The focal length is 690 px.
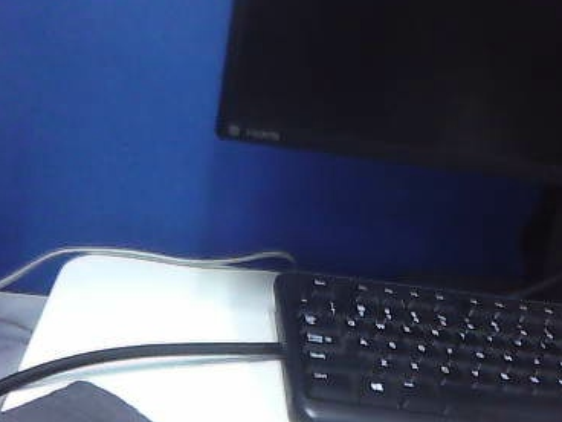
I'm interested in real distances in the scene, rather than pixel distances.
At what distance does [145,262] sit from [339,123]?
8.14 inches

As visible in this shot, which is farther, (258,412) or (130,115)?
(130,115)

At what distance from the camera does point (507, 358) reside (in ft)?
1.40

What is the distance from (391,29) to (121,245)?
0.30 m

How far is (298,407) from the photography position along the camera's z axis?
14.68 inches

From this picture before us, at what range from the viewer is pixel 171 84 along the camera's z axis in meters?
0.54

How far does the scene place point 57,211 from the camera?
57.4cm

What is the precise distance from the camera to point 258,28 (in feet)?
1.34

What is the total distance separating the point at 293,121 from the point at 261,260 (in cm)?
20.2

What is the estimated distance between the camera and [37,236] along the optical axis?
1.902ft

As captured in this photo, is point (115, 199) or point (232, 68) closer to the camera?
point (232, 68)

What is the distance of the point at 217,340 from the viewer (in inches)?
17.61

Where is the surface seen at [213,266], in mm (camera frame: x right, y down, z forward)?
(-55, 45, 564)

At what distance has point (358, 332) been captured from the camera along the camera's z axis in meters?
0.42

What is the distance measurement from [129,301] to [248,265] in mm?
144

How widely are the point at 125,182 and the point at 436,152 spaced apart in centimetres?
25.7

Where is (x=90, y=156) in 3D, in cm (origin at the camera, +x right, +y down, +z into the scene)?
(-15.3, -4.4, 55.8)

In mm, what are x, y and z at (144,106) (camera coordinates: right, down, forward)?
(-108, -83, 546)

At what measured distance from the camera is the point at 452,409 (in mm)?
383

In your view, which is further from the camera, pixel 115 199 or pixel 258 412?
pixel 115 199

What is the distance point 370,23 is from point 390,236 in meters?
0.25
